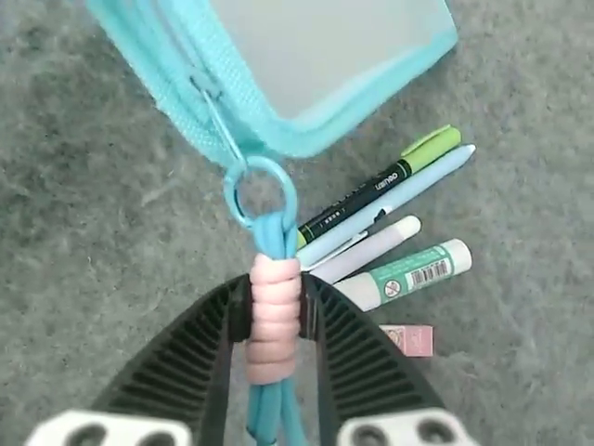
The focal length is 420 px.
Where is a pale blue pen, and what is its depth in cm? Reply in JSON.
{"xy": [418, 181], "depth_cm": 24.8}
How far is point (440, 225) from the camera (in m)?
0.26
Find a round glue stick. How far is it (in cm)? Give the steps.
Location: (409, 274)
Endpoints: (398, 260), (410, 293)
Size in the image = √((410 - 398)² + (293 - 260)²) = 35 px
Actual size ≈ 1.9 cm
Depth = focal length · actual size / size in the image = 420 · 1.9 / 35 = 22.8 cm
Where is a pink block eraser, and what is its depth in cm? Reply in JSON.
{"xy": [409, 339], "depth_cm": 22.9}
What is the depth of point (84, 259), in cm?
20.9
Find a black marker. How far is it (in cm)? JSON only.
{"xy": [380, 181], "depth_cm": 24.0}
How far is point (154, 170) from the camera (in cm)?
22.1
